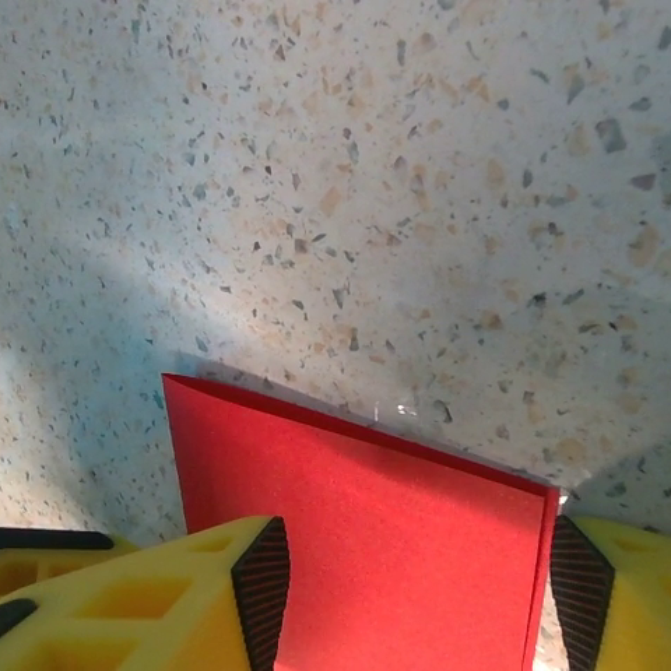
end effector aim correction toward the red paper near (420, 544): Right by 0.0 centimetres; down by 0.9 centimetres
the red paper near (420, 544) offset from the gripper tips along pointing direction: 0.9 centimetres
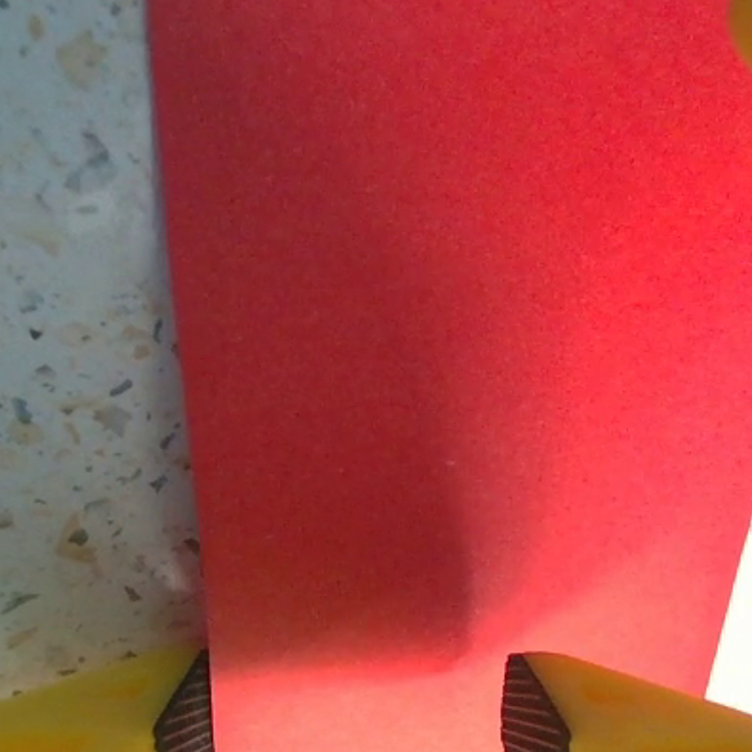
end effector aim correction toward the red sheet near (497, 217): Right by 1.5 centimetres; up by 5.4 centimetres
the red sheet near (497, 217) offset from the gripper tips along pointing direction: 1.7 centimetres
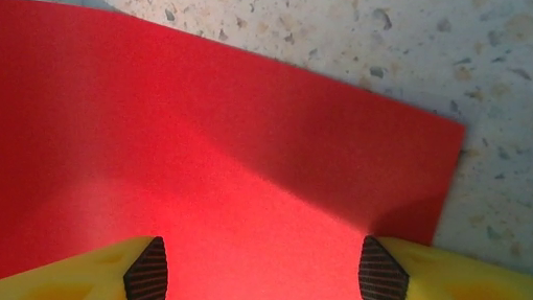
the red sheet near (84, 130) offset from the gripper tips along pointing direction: 5.9 centimetres
